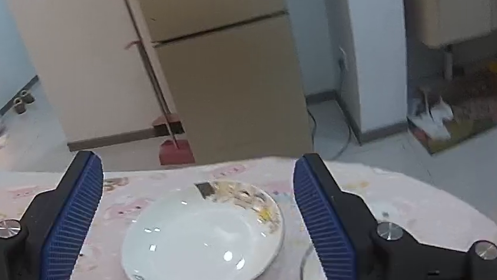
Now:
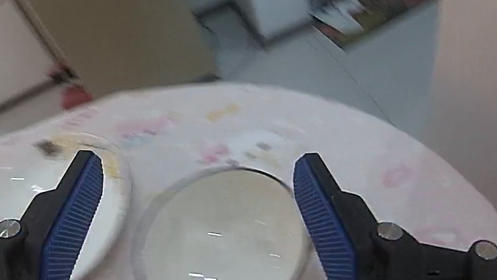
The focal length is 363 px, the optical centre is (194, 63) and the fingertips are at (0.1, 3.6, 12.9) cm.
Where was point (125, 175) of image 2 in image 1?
[281, 223]
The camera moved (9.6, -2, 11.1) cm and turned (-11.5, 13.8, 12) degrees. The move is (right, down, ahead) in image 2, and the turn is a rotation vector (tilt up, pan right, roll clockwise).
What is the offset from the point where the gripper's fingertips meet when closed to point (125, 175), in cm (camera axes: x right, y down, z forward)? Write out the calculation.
Match in image 1: (281, 223)
Lens distortion: too large to triangulate
Estimated depth ≈ 34.6 cm
Right of the camera ≈ -6.8 cm
Down from the camera ≈ 11.2 cm
Offset = (right, down, depth) − fingertips = (-6.8, 11.2, 34.6) − (0.1, 3.6, 12.9) = (-6.9, 7.6, 21.7) cm
Is that point where the fingertips would close? no
